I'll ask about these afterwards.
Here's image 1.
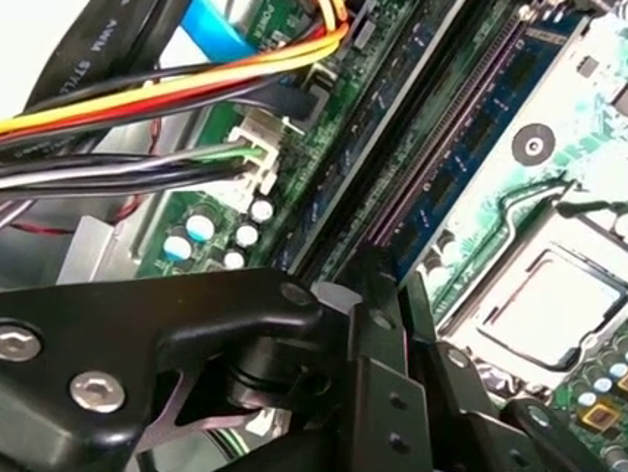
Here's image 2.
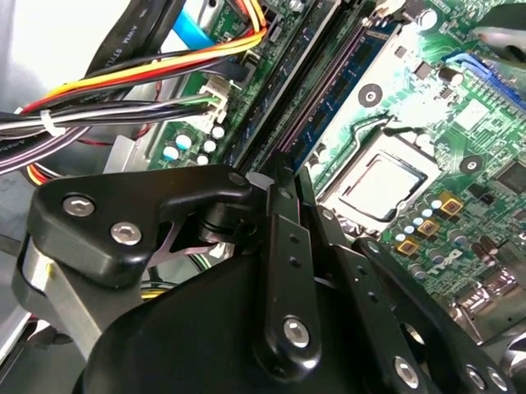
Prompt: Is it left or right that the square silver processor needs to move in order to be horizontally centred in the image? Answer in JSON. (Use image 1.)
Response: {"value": "left"}

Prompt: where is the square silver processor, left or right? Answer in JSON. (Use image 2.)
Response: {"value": "right"}

